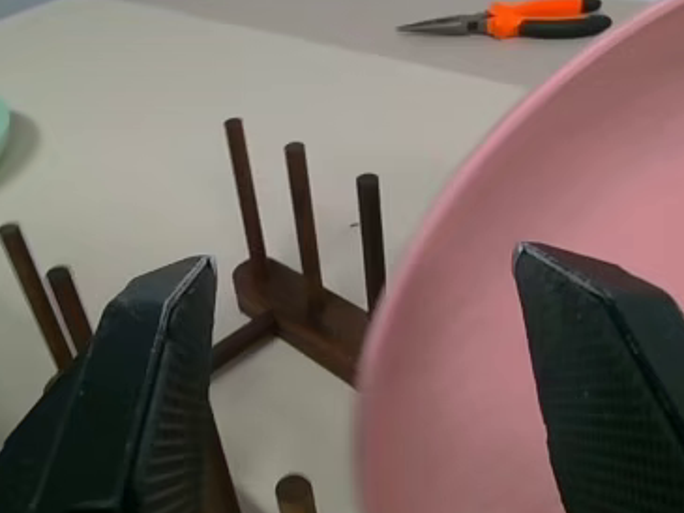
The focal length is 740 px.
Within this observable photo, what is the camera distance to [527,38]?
0.58m

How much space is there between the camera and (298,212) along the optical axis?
284mm

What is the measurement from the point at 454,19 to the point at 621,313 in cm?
56.5

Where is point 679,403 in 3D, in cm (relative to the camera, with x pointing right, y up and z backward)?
(2.9, -1.3, -6.6)

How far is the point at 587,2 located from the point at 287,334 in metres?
0.42

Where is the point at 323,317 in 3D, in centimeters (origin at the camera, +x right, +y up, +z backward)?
(-0.8, -2.6, -31.6)

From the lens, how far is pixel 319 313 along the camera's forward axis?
1.042 feet

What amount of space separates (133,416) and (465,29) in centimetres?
57.9

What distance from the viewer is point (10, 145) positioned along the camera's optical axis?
0.52 metres

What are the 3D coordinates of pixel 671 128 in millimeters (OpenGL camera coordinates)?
(58, 23, -133)

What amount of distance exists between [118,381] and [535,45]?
55.2 cm

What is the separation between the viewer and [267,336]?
33.3 cm

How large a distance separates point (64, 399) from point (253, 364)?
0.839 feet

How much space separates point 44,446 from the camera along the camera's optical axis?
2.51 inches

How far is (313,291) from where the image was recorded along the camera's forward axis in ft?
1.03

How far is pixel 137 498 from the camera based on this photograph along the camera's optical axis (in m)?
0.06

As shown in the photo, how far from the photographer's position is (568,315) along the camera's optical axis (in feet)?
0.28

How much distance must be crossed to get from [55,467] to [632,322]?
0.06 metres
